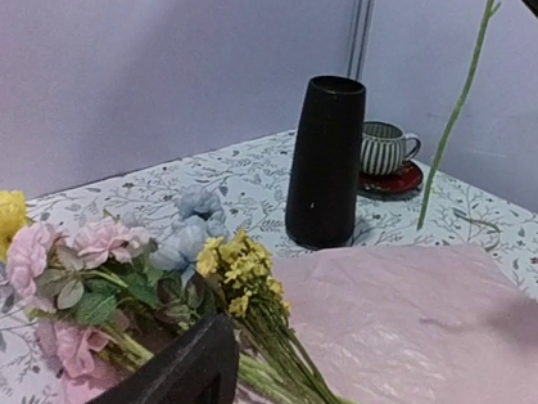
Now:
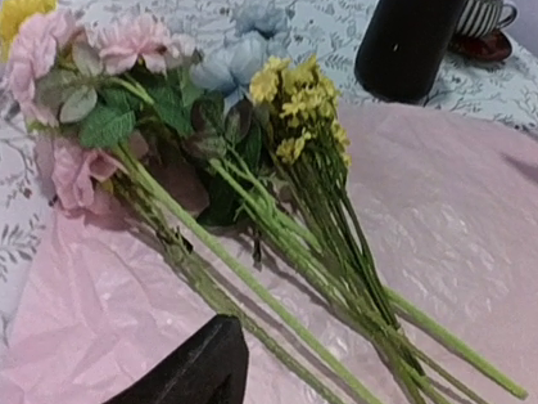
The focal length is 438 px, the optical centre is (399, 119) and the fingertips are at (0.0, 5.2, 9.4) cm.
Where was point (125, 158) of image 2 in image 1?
[113, 332]
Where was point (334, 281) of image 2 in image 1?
[296, 399]
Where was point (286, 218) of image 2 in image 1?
[249, 359]
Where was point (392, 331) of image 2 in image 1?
out of view
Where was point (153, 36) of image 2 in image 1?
[117, 235]
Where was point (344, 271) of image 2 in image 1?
[302, 391]
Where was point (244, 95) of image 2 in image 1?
[195, 270]
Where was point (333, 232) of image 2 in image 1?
[287, 363]
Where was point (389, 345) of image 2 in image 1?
out of view
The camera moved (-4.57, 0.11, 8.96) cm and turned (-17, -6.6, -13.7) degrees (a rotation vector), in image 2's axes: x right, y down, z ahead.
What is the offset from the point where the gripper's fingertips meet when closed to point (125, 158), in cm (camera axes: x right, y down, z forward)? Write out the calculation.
Match in image 1: (113, 332)
Lens distortion: too large to triangulate
Depth by eye ~ 25.7 cm
Right of the camera ~ -18.6 cm
Down from the camera ~ 2.7 cm
Offset = (right, down, depth) - fingertips = (-18.6, 2.7, 25.7) - (0.0, 5.2, 9.4) = (-18.6, -2.5, 16.3) cm
Is that point where the fingertips would close? no
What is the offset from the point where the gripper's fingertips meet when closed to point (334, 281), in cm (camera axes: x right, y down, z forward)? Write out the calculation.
Match in image 1: (296, 399)
Lens distortion: too large to triangulate
Depth by eye ~ 28.7 cm
Right of the camera ~ -4.5 cm
Down from the camera ~ 11.2 cm
Offset = (right, down, depth) - fingertips = (-4.5, 11.2, 28.7) - (0.0, 5.2, 9.4) = (-4.5, 6.0, 19.3) cm
Is that point where the fingertips would close? no
